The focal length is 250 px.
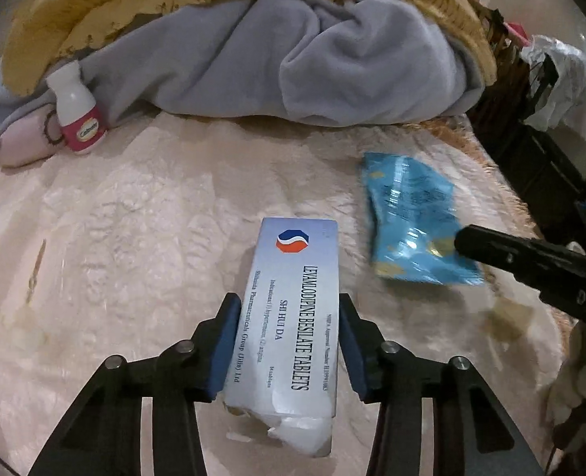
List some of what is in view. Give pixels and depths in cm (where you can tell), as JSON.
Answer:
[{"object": "pale pink embossed bedspread", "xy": [128, 240], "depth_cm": 15.0}, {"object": "pink label", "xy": [84, 132]}, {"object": "white rectangular cardboard tablet box", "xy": [290, 312], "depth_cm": 10.9}, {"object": "heaped grey fleece blanket", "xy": [290, 61], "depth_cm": 14.8}]

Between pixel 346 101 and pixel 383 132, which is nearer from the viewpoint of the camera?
pixel 346 101

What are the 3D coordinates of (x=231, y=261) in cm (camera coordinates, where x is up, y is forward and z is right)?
(-1.5, 15.6, -3.9)

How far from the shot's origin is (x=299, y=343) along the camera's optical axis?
0.098 metres

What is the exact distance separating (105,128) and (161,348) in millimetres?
247

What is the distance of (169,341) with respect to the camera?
123mm

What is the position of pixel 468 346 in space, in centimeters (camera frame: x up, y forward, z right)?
(-7.6, 13.2, 12.5)

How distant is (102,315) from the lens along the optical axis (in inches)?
4.76

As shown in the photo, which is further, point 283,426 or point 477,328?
point 477,328

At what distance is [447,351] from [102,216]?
273mm

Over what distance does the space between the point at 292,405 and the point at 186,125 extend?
0.238 metres

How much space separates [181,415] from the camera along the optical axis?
1.90 inches

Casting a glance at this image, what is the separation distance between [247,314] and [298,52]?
175mm

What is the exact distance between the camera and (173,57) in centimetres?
15.7

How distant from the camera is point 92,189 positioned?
166 mm

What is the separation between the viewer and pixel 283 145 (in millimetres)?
213

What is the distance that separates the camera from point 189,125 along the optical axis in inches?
8.18
